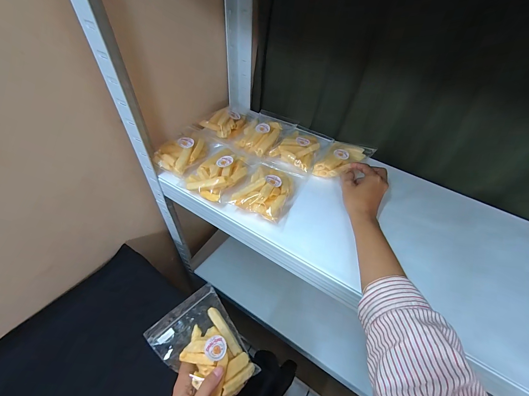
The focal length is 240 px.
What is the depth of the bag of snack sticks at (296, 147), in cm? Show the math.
Edge pixels: (267, 157), (333, 140)
True span ~ 14.0 cm
Span in pixels = sqrt((333 - 267)**2 + (157 - 140)**2) = 68 px
Depth = focal length * true span / span in pixels = 240 * 14.0 / 68 = 49.4 cm
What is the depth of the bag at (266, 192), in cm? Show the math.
Edge pixels: (239, 186), (290, 208)
True span ~ 9.5 cm
Span in pixels = sqrt((290 - 239)**2 + (208 - 186)**2) = 56 px
Depth = focal length * true span / span in pixels = 240 * 9.5 / 56 = 40.7 cm
